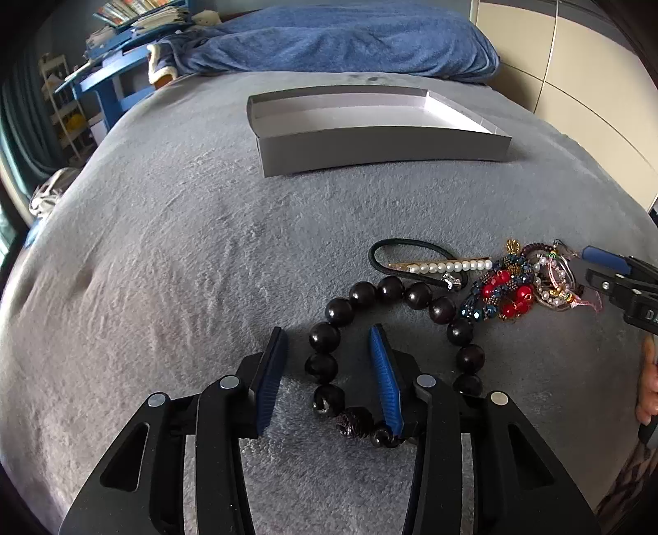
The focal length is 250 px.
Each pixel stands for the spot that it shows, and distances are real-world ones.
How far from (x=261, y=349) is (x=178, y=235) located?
109 millimetres

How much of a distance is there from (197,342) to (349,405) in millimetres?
80

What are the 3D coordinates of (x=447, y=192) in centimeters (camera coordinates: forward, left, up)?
(18.9, -9.9, 6.7)

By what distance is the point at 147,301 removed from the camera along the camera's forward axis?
0.125 meters

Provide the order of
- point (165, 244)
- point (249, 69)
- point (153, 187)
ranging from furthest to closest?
point (249, 69)
point (153, 187)
point (165, 244)

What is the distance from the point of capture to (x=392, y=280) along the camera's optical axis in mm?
126

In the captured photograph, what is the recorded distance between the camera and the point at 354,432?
84 millimetres

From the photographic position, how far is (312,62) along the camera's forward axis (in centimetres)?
66.2

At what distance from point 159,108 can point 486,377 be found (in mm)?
696

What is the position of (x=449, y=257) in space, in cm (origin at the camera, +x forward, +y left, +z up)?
(14.6, -7.5, 0.9)

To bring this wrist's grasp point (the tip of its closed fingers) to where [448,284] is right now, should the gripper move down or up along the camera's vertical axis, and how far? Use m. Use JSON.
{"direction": "up", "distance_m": 0.028}

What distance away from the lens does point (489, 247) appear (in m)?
0.153

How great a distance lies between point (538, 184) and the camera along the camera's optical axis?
0.725ft

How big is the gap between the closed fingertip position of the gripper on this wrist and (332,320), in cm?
1.9

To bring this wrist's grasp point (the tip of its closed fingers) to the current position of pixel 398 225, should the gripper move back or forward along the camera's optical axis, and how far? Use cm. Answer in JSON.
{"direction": "forward", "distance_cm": 3.3}

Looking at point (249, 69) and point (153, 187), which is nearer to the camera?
point (153, 187)

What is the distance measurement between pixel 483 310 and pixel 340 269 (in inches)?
3.22

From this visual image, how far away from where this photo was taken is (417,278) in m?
0.133

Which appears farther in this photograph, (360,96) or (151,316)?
(360,96)

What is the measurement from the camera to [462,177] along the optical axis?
208 mm

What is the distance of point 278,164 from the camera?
0.183 meters

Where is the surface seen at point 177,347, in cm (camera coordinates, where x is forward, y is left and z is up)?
(10.9, 7.8, -3.8)

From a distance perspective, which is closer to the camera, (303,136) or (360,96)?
(303,136)

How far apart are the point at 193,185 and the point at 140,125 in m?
0.360

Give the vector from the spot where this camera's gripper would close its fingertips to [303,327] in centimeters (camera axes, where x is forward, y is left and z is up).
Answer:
(-1.1, 1.2, 0.8)

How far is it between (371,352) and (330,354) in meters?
0.019

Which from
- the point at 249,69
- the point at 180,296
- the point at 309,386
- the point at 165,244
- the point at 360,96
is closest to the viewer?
the point at 309,386
